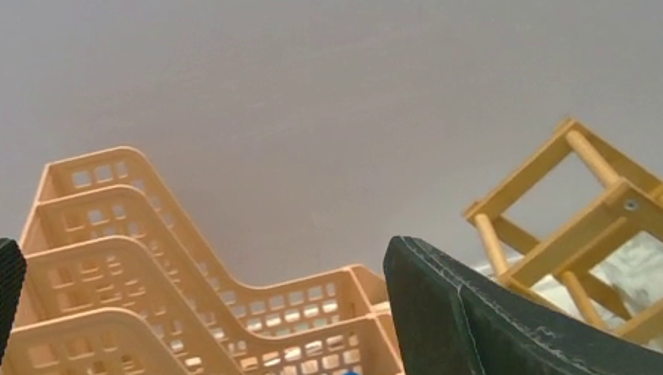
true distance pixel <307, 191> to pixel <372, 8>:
7.8 in.
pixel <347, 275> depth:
26.1 in.
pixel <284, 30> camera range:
23.6 in.
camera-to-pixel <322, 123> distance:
25.8 in.
